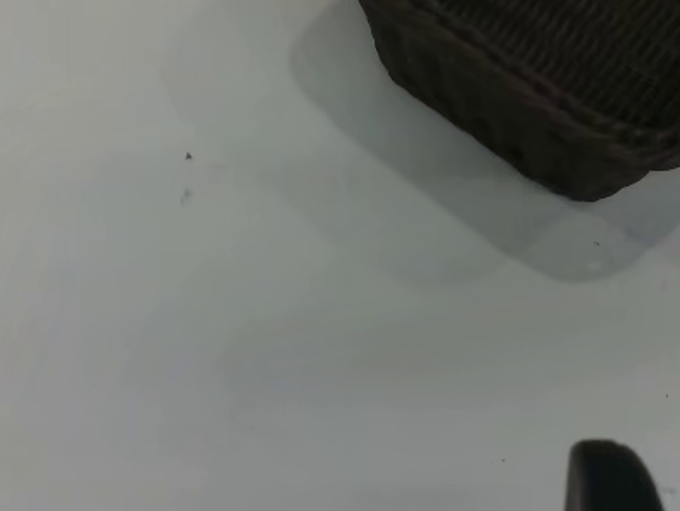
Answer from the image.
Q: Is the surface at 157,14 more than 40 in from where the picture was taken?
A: Nope
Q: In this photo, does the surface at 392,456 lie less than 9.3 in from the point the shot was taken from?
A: Nope
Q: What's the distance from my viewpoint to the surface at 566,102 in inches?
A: 15.9 in
